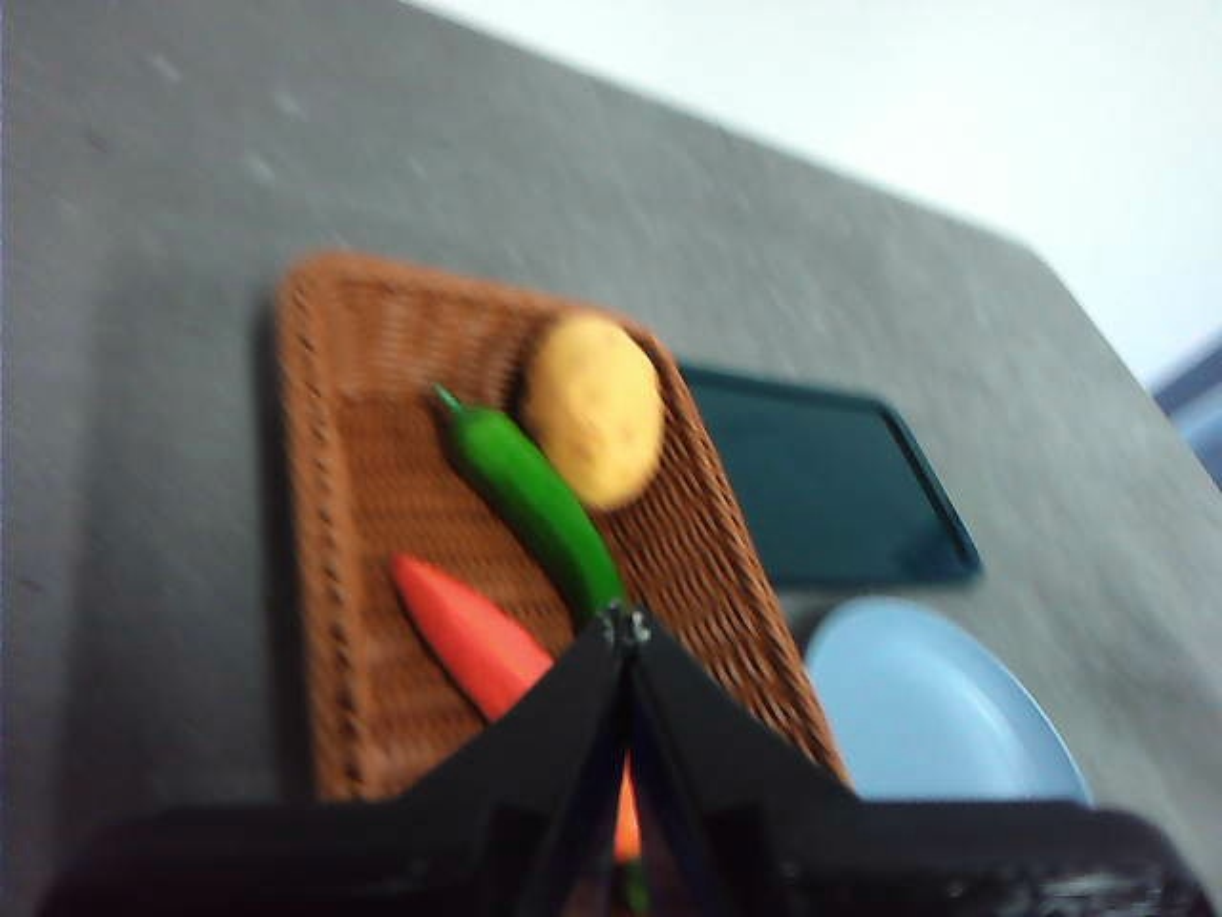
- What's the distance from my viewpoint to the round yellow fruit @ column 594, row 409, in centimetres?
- 38.1 cm
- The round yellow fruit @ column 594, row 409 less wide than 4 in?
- yes
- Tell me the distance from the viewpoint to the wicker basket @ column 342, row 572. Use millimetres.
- 276 mm
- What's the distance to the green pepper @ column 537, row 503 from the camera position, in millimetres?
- 371 mm
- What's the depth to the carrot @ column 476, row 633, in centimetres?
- 32.0 cm
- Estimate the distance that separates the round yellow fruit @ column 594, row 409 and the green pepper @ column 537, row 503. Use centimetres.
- 4.8 cm
